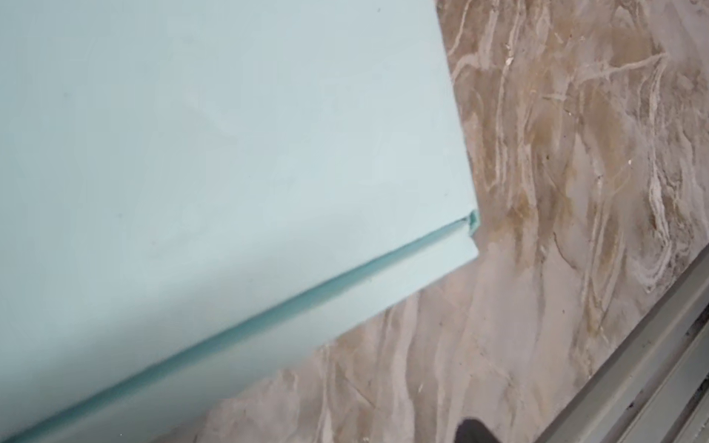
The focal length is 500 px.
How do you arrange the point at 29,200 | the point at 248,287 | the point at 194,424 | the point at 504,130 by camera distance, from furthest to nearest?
the point at 504,130, the point at 194,424, the point at 248,287, the point at 29,200

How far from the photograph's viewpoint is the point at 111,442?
0.075 m

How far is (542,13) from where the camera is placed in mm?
209

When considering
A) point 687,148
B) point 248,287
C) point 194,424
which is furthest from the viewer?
point 687,148

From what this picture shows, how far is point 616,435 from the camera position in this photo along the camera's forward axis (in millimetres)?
249

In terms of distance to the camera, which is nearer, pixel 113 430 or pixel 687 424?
pixel 113 430

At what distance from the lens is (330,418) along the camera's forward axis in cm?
14.9

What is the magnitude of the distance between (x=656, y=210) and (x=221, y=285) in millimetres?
248

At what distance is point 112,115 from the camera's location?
0.238 feet

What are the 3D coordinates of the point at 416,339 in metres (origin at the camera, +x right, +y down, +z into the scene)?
(0.019, 0.035, 0.169)

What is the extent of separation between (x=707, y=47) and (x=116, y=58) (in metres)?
0.334

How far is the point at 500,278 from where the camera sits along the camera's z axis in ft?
0.638

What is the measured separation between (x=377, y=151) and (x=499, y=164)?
10.2cm

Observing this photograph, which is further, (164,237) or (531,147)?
(531,147)

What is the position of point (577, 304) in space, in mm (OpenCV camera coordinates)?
(90, 31, 225)

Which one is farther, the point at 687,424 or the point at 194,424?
the point at 687,424

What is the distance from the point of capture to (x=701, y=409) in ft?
0.972

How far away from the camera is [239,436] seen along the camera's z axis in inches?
5.18

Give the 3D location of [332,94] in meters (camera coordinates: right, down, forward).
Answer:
(-0.005, -0.024, 0.098)

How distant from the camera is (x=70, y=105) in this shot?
69 millimetres

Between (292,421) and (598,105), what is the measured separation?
7.30 inches

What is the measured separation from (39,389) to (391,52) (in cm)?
8.6

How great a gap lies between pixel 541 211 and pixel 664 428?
137 mm
